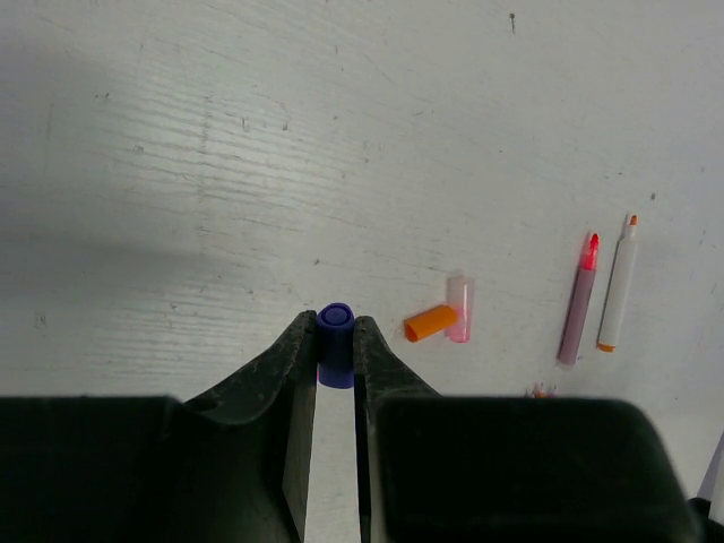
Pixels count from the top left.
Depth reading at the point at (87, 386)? Approx. 17.7 cm.
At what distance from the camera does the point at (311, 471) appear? Approx. 24.8 cm.
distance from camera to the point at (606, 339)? Approx. 35.8 cm.
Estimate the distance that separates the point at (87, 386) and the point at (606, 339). Approx. 36.2 cm.
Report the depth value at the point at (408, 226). Approx. 23.5 cm.
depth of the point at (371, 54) Approx. 19.8 cm.
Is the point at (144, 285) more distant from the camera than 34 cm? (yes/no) No.
